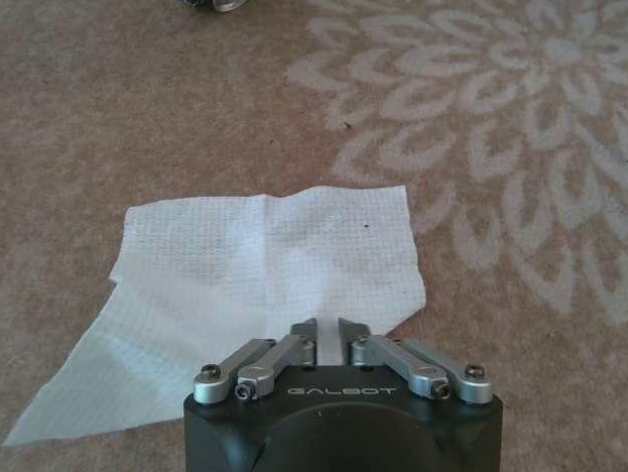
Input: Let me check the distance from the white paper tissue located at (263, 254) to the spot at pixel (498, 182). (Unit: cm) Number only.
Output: 17.5
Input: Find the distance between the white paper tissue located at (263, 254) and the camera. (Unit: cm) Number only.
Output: 24.5
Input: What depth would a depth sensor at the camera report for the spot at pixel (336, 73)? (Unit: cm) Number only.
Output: 32.0
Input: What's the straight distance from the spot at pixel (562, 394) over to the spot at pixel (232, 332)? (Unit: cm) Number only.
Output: 19.2
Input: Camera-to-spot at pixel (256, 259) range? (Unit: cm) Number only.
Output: 24.3
